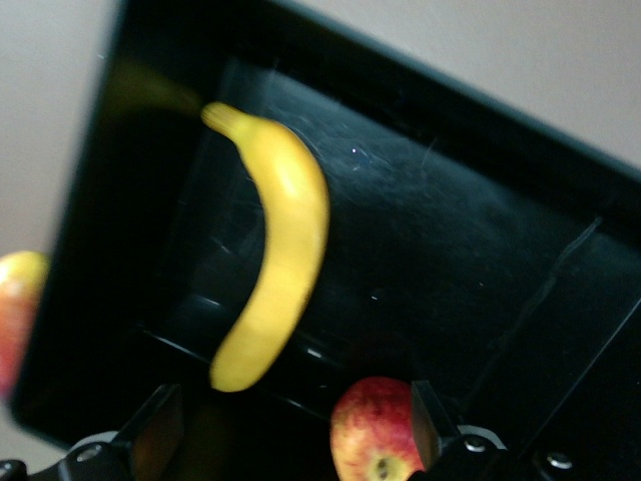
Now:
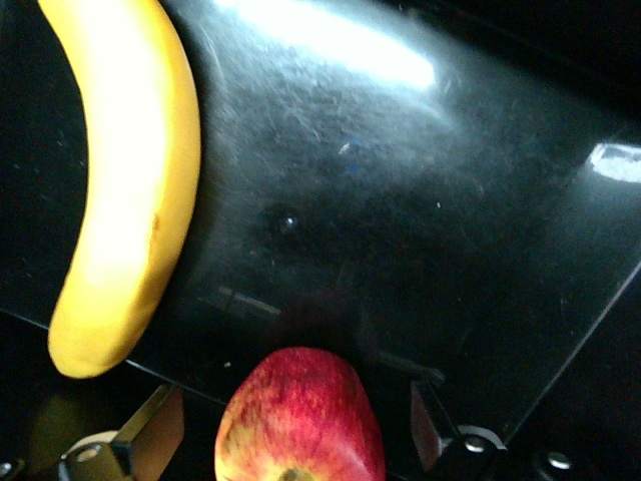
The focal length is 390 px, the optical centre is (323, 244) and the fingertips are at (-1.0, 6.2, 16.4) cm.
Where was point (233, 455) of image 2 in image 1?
[351, 447]
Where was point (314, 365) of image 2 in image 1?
[394, 389]
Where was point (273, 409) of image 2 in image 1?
[378, 418]
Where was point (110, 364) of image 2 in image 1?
[253, 383]
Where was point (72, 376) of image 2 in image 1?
[224, 390]
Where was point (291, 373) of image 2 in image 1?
[380, 394]
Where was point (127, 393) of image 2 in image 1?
[254, 404]
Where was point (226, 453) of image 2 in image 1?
[345, 446]
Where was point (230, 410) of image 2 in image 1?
[338, 418]
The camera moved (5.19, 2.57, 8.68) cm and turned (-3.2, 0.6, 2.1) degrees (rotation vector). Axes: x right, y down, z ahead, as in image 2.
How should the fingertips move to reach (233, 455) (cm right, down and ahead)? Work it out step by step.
In image 1: (351, 447)
Lens distortion: small
Without the rotation = (351, 447) rotated by (3.2, -0.6, -2.1) degrees = (353, 419)
Shift in x = 353 − 233 = 120 px
Pixels from centre = 353 − 323 = 30 px
Depth = (focal length × move right − pixels from centre × move ahead) ÷ shift = (390 × 5.19 − 30 × 8.68) ÷ 120 = (2024.1 − 260.4) ÷ 120 = 1763.7 ÷ 120 = 14.7 cm
Right of the camera = (x − centre x) × depth ÷ focal length = (233 − 323) × 14.7 ÷ 390 = -3.4 cm
Down from the camera = (y − centre y) × depth ÷ focal length = (455 − 244) × 14.7 ÷ 390 = 8.0 cm
From the fingertips = (right, down, depth) − fingertips = (-3.4, 8.0, 14.7) − (-1.0, 6.2, 16.4) = (-2.4, 1.8, -1.7) cm
Would the fingertips close on that exact spot? maybe
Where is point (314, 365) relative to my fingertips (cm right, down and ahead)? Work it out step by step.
In image 1: (394, 389)
Lens distortion: small
Without the rotation = (394, 389) rotated by (3.2, -0.6, -2.1) degrees = (393, 362)
Shift in x = 393 − 314 = 79 px
Pixels from centre = 393 − 323 = 70 px
Depth = (focal length × move right − pixels from centre × move ahead) ÷ shift = (390 × 5.19 − 70 × 8.68) ÷ 79 = (2024.1 − 607.6) ÷ 79 = 1416.5 ÷ 79 = 17.9 cm
Right of the camera = (x − centre x) × depth ÷ focal length = (314 − 323) × 17.9 ÷ 390 = -0.4 cm
Down from the camera = (y − centre y) × depth ÷ focal length = (365 − 244) × 17.9 ÷ 390 = 5.6 cm
From the fingertips = (right, down, depth) − fingertips = (-0.4, 5.6, 17.9) − (-1.0, 6.2, 16.4) = (0.6, -0.6, 1.5) cm
Would the fingertips close on that exact spot? maybe
